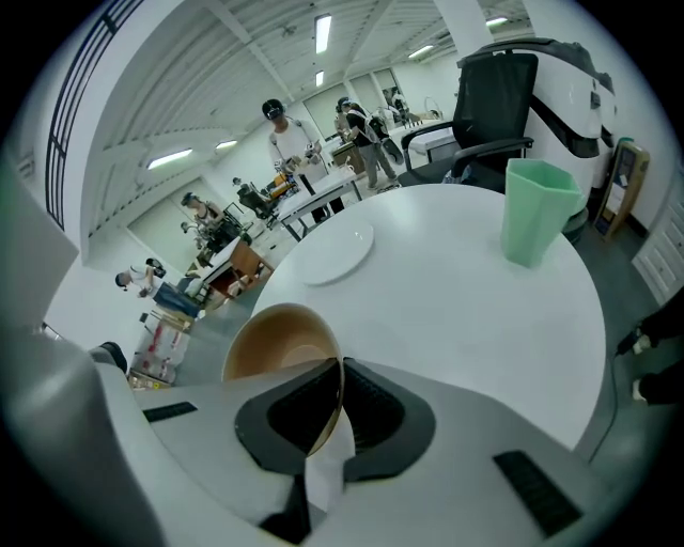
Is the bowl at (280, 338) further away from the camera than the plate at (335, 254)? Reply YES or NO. NO
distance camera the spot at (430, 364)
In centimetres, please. Approximately 12.0 cm.
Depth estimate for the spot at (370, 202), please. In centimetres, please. Somewhere near 33.7 cm.
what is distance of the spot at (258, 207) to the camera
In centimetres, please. It's about 316.8 cm away.
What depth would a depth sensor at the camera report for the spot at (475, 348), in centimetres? Close to 10.8 cm.
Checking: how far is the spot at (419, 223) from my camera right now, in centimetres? 22.7 cm from the camera.
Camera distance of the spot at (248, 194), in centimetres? I'd say 288.8 cm.
